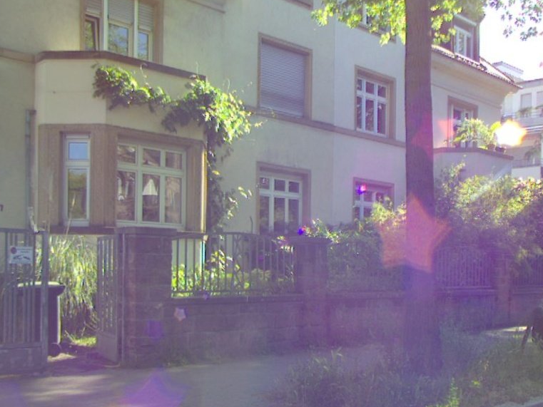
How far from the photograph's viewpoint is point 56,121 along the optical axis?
13309 mm

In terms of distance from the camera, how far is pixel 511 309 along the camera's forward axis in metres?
16.6

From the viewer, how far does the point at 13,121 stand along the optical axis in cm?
1327

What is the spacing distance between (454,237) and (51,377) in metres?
9.66

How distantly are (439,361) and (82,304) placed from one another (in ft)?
20.8

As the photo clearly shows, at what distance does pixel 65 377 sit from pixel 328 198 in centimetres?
1285

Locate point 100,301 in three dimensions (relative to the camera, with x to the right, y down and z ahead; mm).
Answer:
(-2495, 1360, 10080)

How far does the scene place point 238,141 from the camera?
1755cm

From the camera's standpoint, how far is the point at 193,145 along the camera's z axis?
14895mm

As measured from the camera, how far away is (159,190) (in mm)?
18036

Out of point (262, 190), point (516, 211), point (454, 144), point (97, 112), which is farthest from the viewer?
point (454, 144)

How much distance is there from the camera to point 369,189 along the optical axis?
22.1 m

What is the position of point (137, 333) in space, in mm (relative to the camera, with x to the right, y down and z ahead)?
(-1758, 1634, 9057)

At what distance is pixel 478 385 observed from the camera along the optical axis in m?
7.62

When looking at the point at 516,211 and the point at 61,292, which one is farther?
the point at 516,211

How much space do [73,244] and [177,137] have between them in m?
3.05

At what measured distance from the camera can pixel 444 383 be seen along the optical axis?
7580 mm

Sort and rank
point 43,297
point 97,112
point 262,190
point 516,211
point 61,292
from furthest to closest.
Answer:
point 516,211 → point 262,190 → point 97,112 → point 61,292 → point 43,297

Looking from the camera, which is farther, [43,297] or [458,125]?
[458,125]

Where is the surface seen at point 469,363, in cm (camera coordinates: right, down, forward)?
(229, 180, 826)

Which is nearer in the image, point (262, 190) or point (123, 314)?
point (123, 314)

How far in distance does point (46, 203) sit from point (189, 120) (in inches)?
137

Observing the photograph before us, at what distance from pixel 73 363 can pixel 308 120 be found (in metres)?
11.8
